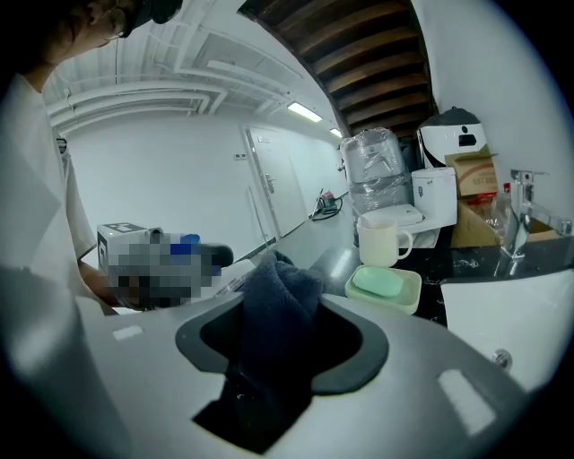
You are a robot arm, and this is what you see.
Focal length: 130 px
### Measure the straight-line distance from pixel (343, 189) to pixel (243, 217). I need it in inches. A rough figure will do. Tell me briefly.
The distance separating pixel (343, 189) and pixel (243, 217) is roughly 161 in.

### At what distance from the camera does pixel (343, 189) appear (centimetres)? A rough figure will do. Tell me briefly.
The z-distance from the camera to pixel (343, 189) is 466 cm.

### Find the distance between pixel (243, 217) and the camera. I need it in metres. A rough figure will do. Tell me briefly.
The distance between the lens and pixel (243, 217) is 1.91 m.

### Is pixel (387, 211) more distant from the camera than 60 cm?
yes

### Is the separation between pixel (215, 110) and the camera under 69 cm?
no

